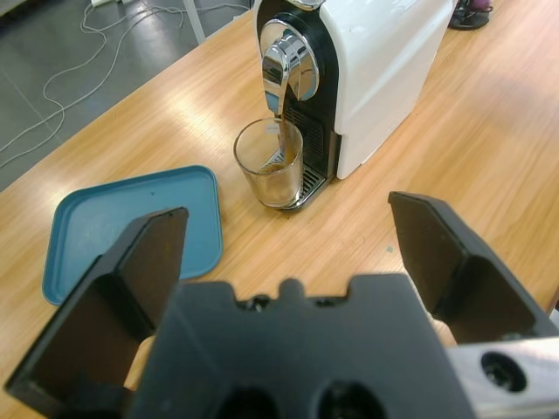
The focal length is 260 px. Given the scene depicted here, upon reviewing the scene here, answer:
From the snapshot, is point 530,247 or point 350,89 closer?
point 350,89

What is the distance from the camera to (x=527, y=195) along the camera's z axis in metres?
0.33

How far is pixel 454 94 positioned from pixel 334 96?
306 millimetres

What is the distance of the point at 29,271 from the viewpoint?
0.35m

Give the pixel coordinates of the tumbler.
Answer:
[271,166]

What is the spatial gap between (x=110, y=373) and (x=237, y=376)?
2.03 inches

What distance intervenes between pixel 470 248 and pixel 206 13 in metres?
2.46

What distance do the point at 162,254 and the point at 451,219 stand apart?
10.0cm

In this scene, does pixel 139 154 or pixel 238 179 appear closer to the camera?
pixel 238 179

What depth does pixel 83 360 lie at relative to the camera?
62 millimetres

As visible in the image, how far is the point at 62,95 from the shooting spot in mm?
1674

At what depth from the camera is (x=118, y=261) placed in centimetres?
7.4

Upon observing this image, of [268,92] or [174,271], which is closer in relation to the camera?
[174,271]

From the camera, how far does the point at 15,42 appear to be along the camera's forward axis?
6.720 ft

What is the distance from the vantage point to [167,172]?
0.39 metres

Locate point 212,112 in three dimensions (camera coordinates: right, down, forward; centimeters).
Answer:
(-12.4, -19.5, 44.2)

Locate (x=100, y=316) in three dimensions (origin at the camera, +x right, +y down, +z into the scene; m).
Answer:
(-0.050, 0.024, 0.069)

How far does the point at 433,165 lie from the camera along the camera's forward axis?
0.36 metres
